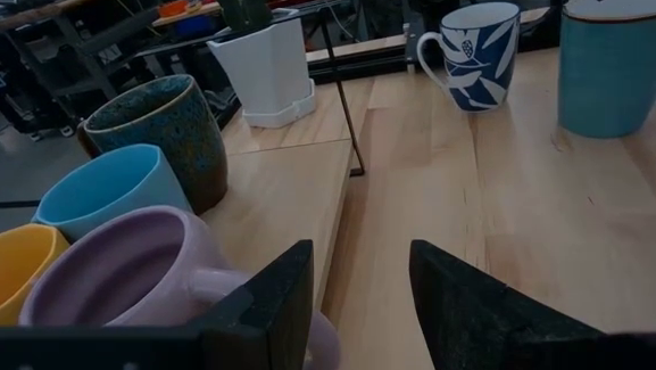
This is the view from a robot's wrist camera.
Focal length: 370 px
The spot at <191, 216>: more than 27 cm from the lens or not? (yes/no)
no
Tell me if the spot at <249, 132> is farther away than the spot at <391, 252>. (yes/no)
yes
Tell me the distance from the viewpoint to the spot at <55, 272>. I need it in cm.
~16.9 cm
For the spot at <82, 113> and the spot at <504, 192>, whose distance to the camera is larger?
the spot at <82, 113>
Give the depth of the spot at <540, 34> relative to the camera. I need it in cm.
~54.1 cm
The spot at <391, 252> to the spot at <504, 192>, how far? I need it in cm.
~12.3 cm
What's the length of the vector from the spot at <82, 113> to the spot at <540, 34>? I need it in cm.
~409.6 cm
